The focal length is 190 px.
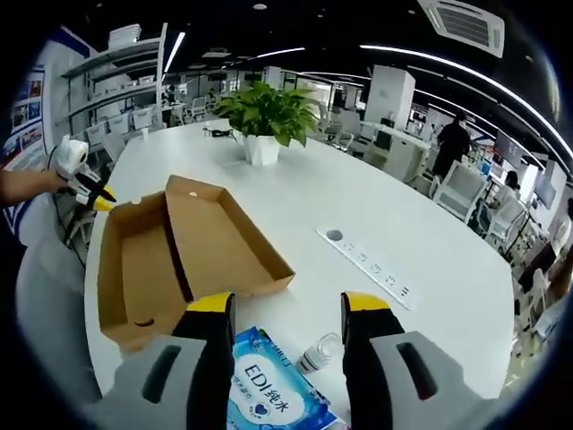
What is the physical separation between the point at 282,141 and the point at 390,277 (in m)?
0.544

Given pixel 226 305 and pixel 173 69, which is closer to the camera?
pixel 226 305

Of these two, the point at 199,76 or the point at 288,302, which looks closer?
the point at 288,302

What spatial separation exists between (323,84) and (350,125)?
12.837ft

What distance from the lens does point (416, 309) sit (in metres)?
0.279

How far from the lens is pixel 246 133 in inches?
24.67

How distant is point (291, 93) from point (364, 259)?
1.938 feet

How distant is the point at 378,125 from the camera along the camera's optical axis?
118.16 inches

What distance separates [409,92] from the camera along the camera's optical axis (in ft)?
12.315

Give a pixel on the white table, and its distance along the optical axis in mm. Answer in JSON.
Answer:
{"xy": [358, 215], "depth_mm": 523}

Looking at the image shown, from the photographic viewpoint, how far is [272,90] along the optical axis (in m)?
0.558

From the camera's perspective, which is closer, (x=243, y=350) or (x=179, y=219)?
(x=243, y=350)

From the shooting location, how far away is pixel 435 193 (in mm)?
1498

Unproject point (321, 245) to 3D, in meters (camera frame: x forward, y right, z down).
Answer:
(0.416, 0.077, 0.074)

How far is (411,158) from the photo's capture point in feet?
7.756

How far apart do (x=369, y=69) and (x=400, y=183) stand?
18.708ft

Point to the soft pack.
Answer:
[269, 394]

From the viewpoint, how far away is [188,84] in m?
5.023

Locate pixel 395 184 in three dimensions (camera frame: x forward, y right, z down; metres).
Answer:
(0.756, 0.491, -0.127)
